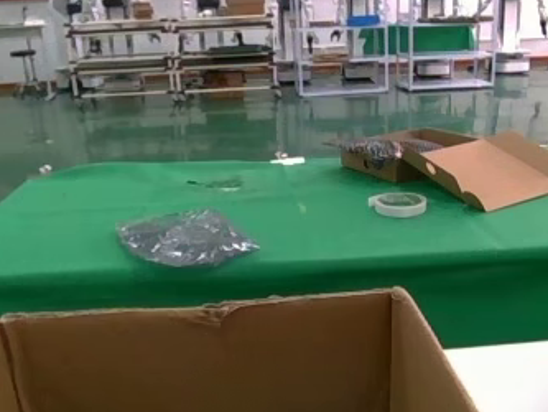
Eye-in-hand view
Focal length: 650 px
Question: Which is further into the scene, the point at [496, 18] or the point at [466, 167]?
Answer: the point at [496, 18]

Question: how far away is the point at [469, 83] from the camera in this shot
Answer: around 6.53 m

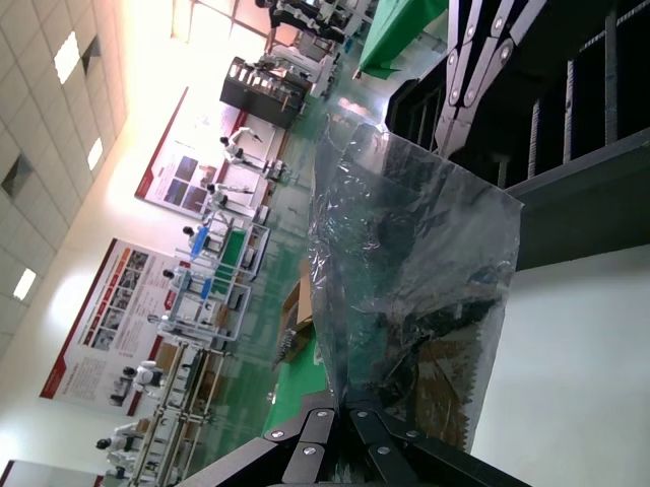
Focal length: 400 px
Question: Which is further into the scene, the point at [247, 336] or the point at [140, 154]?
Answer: the point at [140, 154]

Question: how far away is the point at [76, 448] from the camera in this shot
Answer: around 6.42 m

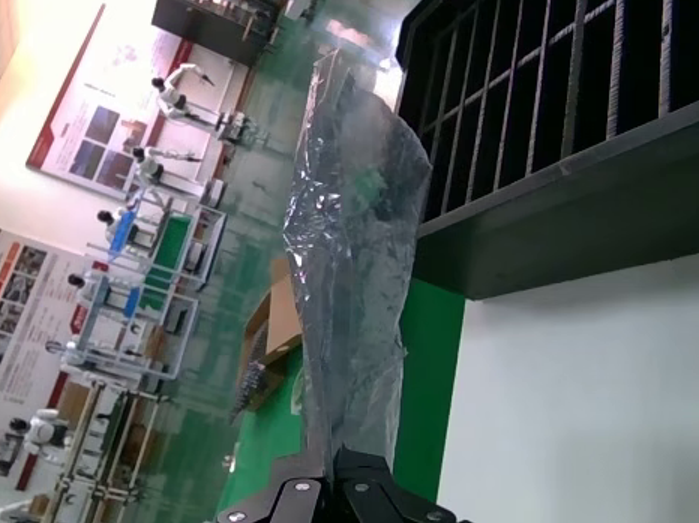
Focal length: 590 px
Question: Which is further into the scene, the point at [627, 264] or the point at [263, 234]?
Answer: the point at [263, 234]

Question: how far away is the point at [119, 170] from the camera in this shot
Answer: around 7.51 m

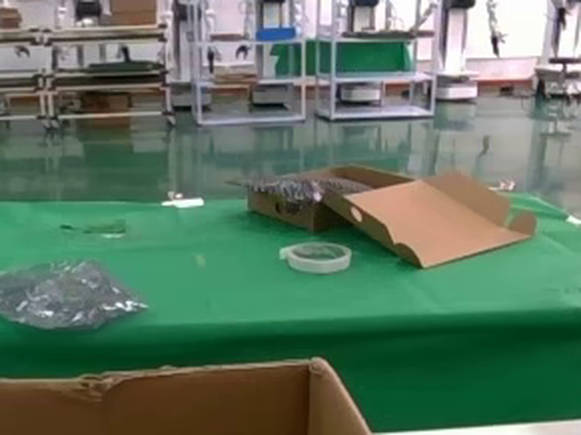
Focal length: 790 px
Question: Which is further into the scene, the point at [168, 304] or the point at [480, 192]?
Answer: the point at [480, 192]

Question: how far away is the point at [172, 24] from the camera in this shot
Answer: around 6.51 m

